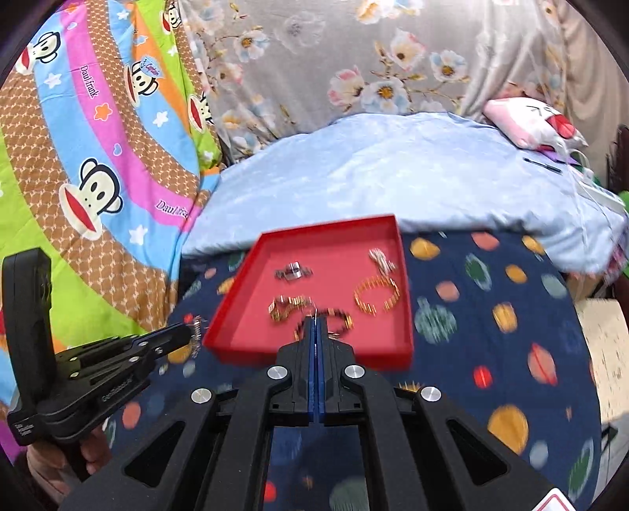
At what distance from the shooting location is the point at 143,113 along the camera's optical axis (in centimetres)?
57.1

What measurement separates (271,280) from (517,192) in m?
0.53

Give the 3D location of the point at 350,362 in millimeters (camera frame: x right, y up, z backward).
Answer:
(13, -37, -87)

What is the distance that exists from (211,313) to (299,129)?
3.291 ft

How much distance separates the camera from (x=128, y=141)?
1.714ft

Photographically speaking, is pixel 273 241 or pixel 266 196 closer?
pixel 273 241

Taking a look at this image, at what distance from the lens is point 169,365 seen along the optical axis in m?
0.31

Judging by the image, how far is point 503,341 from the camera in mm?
207

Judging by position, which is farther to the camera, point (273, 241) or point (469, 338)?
point (273, 241)

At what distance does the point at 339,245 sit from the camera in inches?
16.68

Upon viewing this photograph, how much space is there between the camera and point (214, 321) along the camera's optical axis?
0.29 meters

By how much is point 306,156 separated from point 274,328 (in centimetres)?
68.7

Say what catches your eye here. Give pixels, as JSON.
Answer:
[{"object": "chain", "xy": [342, 333]}]

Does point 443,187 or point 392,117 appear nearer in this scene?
point 443,187

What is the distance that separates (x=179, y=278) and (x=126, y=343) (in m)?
0.42

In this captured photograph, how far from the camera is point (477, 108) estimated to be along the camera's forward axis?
717 mm

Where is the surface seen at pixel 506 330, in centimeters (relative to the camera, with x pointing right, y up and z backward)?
(22.5, -7.8, -21.5)

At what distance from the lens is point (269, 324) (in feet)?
1.08
